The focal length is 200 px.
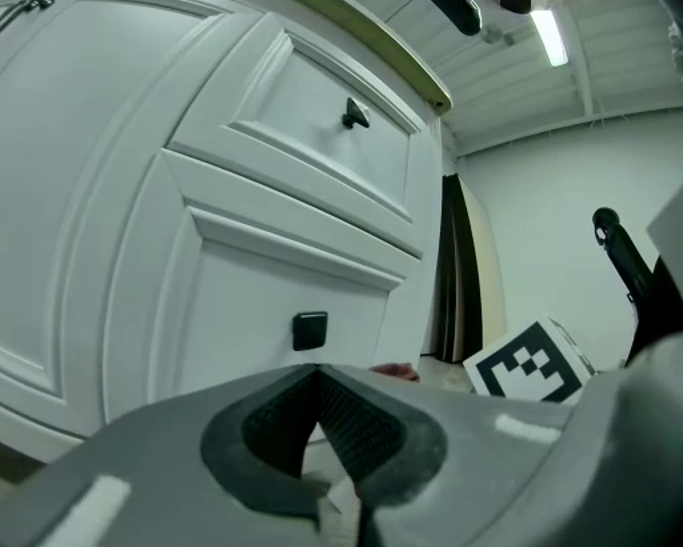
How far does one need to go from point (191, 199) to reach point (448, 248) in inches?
76.66

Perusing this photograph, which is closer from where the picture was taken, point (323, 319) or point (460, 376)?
point (323, 319)

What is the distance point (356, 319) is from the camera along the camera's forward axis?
0.201 m

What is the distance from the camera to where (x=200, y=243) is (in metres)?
0.111

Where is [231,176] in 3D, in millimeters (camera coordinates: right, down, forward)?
(-75, -68, 117)

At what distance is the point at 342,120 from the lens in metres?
0.185

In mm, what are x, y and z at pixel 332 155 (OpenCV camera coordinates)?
(-6, -115, 178)

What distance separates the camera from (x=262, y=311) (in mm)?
142

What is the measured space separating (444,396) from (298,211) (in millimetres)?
147

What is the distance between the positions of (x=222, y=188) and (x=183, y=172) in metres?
0.029

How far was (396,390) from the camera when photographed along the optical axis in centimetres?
8.0

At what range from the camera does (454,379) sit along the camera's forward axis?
108.7 cm

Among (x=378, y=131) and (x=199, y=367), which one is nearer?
(x=199, y=367)

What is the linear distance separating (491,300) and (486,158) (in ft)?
6.284

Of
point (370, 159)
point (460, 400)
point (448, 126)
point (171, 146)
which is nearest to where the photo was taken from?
point (460, 400)

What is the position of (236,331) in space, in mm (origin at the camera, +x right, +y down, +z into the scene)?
(-75, 43, 131)

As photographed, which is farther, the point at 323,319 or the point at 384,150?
the point at 384,150

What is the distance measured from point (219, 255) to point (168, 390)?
10.3 centimetres

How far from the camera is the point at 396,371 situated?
0.209 meters

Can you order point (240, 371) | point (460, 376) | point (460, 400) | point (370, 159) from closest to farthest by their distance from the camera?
point (460, 400)
point (240, 371)
point (370, 159)
point (460, 376)

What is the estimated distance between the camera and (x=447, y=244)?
1.747 metres

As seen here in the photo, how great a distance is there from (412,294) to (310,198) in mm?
175

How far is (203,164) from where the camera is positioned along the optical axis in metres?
0.105
